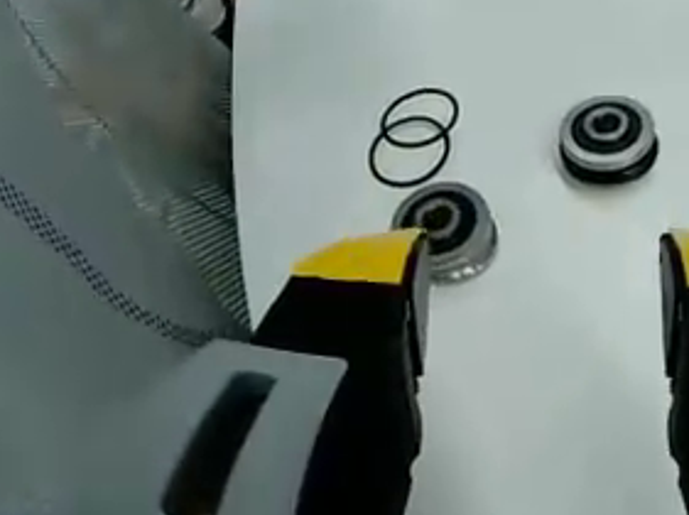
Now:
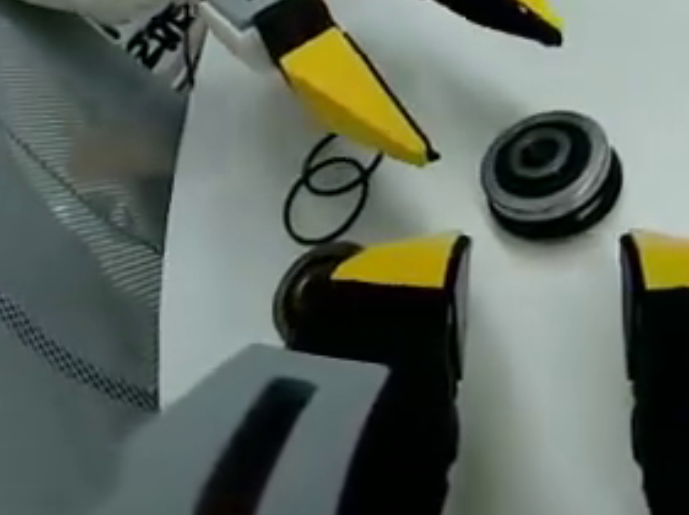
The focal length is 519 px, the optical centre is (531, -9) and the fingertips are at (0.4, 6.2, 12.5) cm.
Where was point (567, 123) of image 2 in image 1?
[624, 107]
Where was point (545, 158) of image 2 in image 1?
[609, 128]
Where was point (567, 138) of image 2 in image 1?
[626, 117]
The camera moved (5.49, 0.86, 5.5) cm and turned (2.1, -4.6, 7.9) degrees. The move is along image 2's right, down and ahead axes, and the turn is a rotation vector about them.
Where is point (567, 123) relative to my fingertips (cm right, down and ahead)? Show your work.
Match in image 1: (624, 107)
Lens distortion: small
Corrected for the turn = (624, 107) rotated by (-2.1, 4.6, -7.9) degrees = (686, 112)
Shift in x = 686 − 567 = 119 px
Pixels from centre = 686 − 531 = 155 px
Depth = (focal length × move right − pixels from centre × move ahead) ÷ shift = (519 × 5.49 − 155 × 5.5) ÷ 119 = (2849.31 − 852.5) ÷ 119 = 1996.81 ÷ 119 = 16.8 cm
Right of the camera = (x − centre x) × depth ÷ focal length = (567 − 531) × 16.8 ÷ 519 = 1.2 cm
Down from the camera = (y − centre y) × depth ÷ focal length = (123 − (-9)) × 16.8 ÷ 519 = 4.3 cm
Offset = (right, down, depth) − fingertips = (1.2, 4.3, 16.8) − (0.4, 6.2, 12.5) = (0.8, -1.9, 4.3) cm
Would the fingertips close on that exact spot? no
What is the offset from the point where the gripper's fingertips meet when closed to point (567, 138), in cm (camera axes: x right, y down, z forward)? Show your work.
Match in image 1: (626, 117)
Lens distortion: small
Corrected for the turn = (626, 117) rotated by (-2.1, 4.6, -7.9) degrees = (689, 122)
Shift in x = 689 − 567 = 122 px
Pixels from centre = 689 − 531 = 158 px
Depth = (focal length × move right − pixels from centre × move ahead) ÷ shift = (519 × 5.49 − 158 × 5.5) ÷ 122 = (2849.31 − 869) ÷ 122 = 1980.31 ÷ 122 = 16.2 cm
Right of the camera = (x − centre x) × depth ÷ focal length = (567 − 531) × 16.2 ÷ 519 = 1.1 cm
Down from the camera = (y − centre y) × depth ÷ focal length = (138 − (-9)) × 16.2 ÷ 519 = 4.6 cm
Offset = (right, down, depth) − fingertips = (1.1, 4.6, 16.2) − (0.4, 6.2, 12.5) = (0.7, -1.6, 3.7) cm
Would the fingertips close on that exact spot? no
